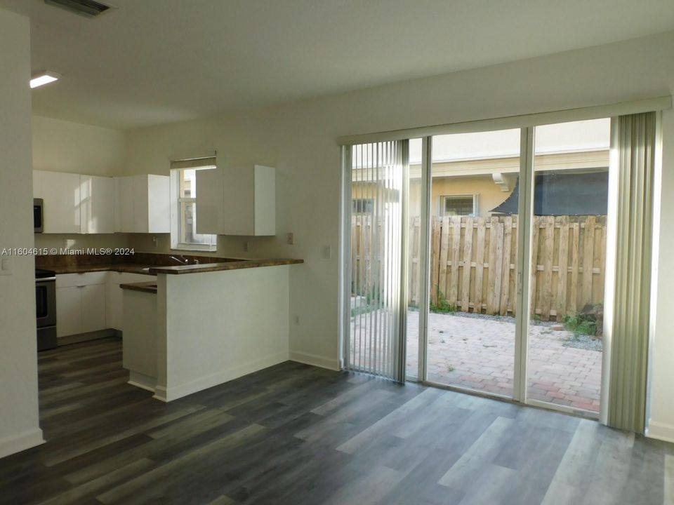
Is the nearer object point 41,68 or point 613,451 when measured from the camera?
point 613,451

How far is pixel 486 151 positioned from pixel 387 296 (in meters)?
1.50

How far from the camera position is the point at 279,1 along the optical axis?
264 centimetres

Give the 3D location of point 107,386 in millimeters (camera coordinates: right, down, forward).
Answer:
(-1944, 1131, 4055)

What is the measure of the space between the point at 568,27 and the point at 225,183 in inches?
133

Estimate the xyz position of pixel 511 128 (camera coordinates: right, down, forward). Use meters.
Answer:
(1.32, -0.94, 3.63)

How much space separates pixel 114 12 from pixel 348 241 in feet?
8.49

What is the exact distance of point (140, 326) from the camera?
159 inches

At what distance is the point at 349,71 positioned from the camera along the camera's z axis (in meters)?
3.84

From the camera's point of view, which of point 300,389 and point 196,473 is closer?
point 196,473

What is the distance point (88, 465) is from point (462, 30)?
343 centimetres

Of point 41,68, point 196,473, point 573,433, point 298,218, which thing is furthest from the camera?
point 298,218

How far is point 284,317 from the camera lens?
4926 millimetres

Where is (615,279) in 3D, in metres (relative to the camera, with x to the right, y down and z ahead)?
(1.91, 0.19, 3.29)

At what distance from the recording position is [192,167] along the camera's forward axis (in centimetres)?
588

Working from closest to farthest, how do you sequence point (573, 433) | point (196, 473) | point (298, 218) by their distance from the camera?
1. point (196, 473)
2. point (573, 433)
3. point (298, 218)

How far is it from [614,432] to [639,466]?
0.49 m

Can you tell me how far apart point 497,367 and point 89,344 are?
441 centimetres

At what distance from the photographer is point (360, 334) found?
14.8 feet

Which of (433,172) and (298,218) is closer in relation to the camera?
(433,172)

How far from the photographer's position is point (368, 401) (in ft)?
12.5

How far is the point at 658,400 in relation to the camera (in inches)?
124

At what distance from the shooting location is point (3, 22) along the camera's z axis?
2.78 meters
